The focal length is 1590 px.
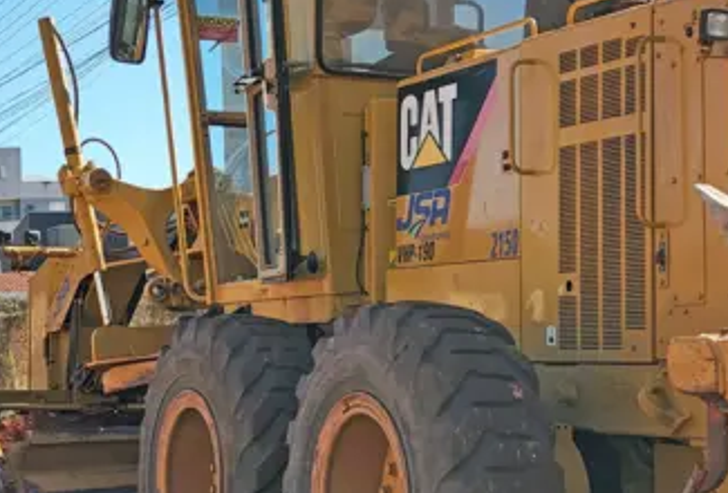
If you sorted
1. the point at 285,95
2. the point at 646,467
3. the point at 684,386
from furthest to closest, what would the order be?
the point at 285,95
the point at 646,467
the point at 684,386

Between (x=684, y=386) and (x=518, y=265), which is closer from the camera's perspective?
(x=684, y=386)

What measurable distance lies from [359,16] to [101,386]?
4.36m

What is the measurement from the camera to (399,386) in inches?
225

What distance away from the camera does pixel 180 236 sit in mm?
9102

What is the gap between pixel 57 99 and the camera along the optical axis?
10398 mm

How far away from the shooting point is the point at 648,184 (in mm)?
5828

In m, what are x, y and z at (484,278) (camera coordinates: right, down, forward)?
(0.50, 0.13, 6.59)

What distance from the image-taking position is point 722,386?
4.90 metres

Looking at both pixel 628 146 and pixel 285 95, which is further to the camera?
pixel 285 95

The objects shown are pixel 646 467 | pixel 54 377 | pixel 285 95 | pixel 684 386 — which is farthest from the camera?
pixel 54 377

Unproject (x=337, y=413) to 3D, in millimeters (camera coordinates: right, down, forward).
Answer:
(-104, 642, 6148)

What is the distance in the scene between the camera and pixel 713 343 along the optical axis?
16.3 ft

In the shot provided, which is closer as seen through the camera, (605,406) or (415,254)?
(605,406)

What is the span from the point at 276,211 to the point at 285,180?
0.67 feet

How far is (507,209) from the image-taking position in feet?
21.2

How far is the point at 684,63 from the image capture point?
5.75m

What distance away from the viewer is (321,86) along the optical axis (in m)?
7.24

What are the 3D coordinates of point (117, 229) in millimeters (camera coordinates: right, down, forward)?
(-1662, -113, 10661)

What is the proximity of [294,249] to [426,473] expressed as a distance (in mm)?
2083

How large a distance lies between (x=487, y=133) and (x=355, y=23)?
1.12 m

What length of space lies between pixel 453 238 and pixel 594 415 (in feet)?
3.65

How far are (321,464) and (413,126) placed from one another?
1646 mm
